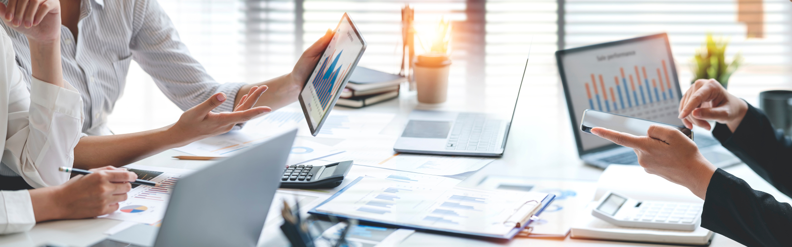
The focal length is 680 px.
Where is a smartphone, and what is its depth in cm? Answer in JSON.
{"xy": [622, 123], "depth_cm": 95.0}
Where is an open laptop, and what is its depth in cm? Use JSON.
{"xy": [626, 93], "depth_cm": 127.3}
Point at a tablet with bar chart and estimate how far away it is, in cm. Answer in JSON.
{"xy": [331, 73], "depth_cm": 107.7}
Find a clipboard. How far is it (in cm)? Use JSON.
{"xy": [446, 231], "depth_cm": 81.2}
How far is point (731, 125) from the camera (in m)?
1.14
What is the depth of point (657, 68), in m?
1.30
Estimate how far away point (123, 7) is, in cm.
125.5
